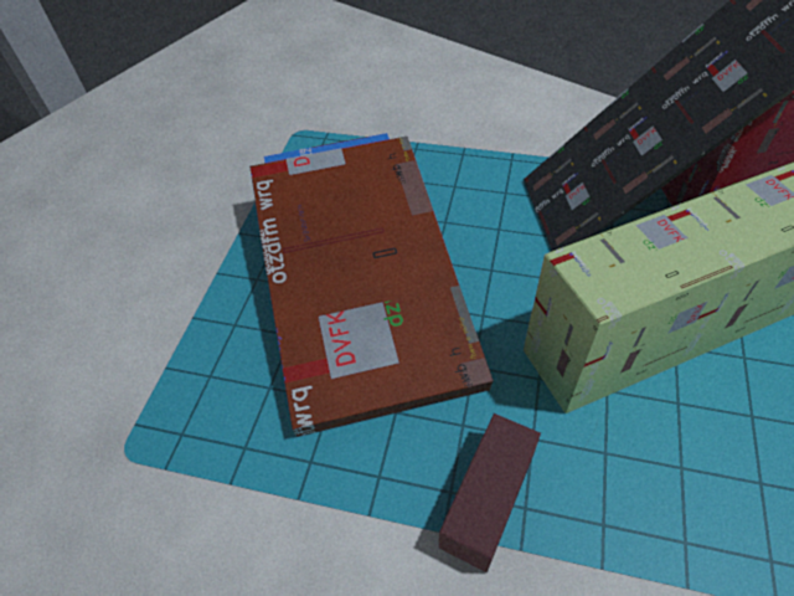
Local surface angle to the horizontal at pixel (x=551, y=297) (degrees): 90
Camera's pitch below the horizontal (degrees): 52
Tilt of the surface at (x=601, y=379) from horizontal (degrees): 90
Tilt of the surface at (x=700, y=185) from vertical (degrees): 0
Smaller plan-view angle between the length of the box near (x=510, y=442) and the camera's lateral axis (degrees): 63
